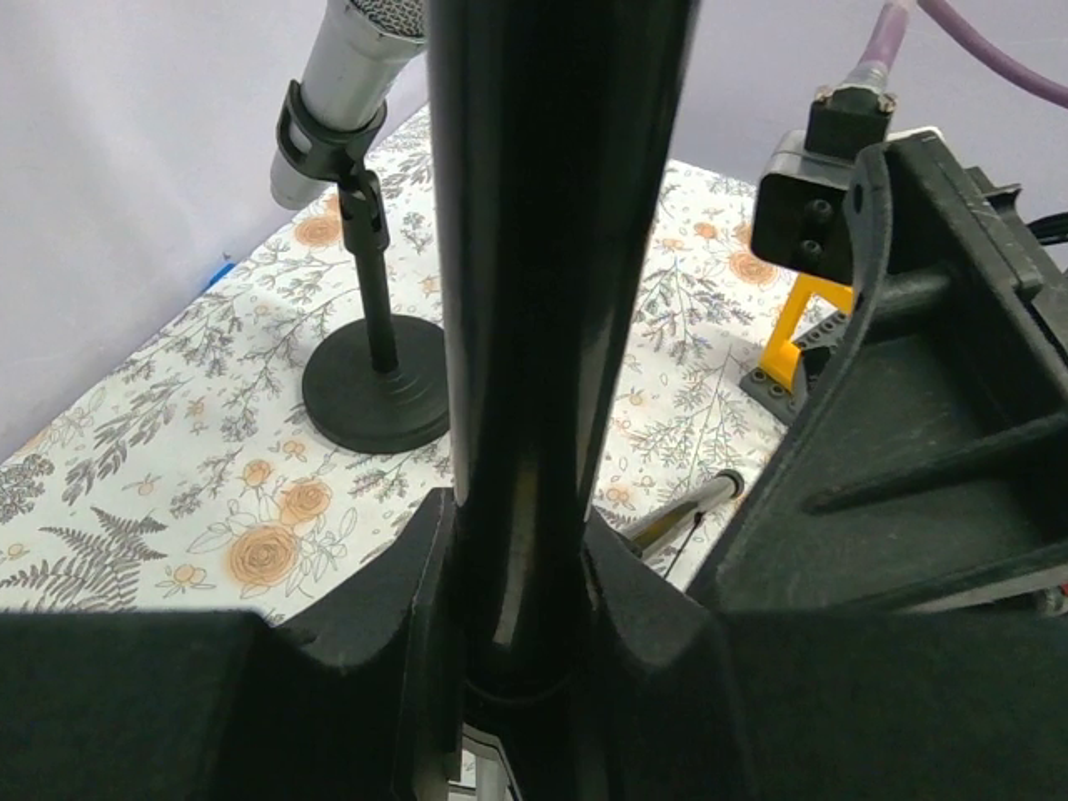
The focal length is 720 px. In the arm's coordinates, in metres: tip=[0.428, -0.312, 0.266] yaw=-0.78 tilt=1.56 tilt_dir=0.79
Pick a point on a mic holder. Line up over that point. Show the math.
Mic holder: at (374, 374)
Where the gripper would land: (503, 776)
Offset right in the image ≈ -0.090 m
Offset up in the image ≈ 0.236 m
Image right, in the arm's axes = (cos(yaw), sin(yaw)) = (cos(-0.78), sin(-0.78)) = (0.711, -0.703)
Image up, in the arm's axes = (-sin(yaw), cos(yaw)) = (0.703, 0.711)
Move = offset right × image right + offset up × image up = -0.090 × (0.711, -0.703) + 0.236 × (0.703, 0.711) = (0.102, 0.231) m
New position = tip + move = (0.428, -0.312) + (0.102, 0.231) = (0.530, -0.081) m
Length of the move = √(0.102² + 0.231²) = 0.253 m
Lined up before the move (within 0.02 m)? 0.253 ≥ 0.02, so no
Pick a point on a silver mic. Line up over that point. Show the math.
Silver mic: at (369, 42)
Where the gripper would land: (503, 776)
Offset right in the image ≈ -0.055 m
Offset up in the image ≈ 0.179 m
Image right, in the arm's axes = (cos(yaw), sin(yaw)) = (cos(-0.78), sin(-0.78)) = (0.711, -0.703)
Image up, in the arm's axes = (-sin(yaw), cos(yaw)) = (0.703, 0.711)
Move = offset right × image right + offset up × image up = -0.055 × (0.711, -0.703) + 0.179 × (0.703, 0.711) = (0.087, 0.166) m
New position = tip + move = (0.428, -0.312) + (0.087, 0.166) = (0.515, -0.146) m
Length of the move = √(0.087² + 0.166²) = 0.187 m
Lined up before the move (within 0.02 m)? 0.187 ≥ 0.02, so no
